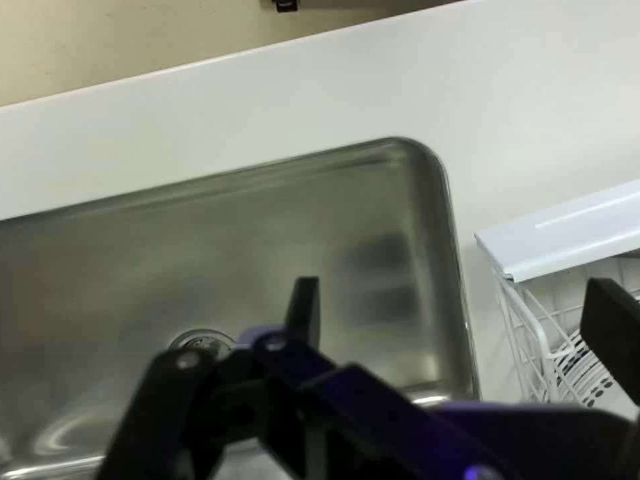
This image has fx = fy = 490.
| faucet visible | no |
